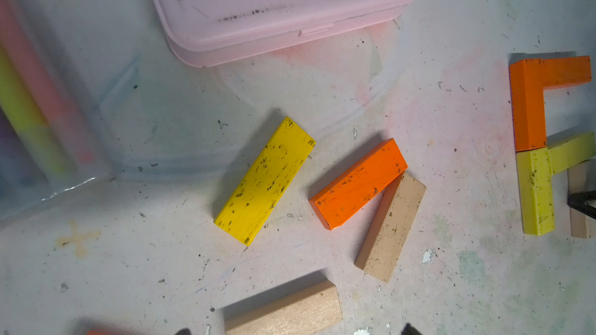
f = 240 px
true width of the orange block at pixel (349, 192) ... 3.1cm
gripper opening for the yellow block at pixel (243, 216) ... 2.9cm
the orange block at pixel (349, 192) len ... 9.0cm
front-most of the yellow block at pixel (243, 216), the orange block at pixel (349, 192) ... The yellow block
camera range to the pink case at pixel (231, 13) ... 14.7cm
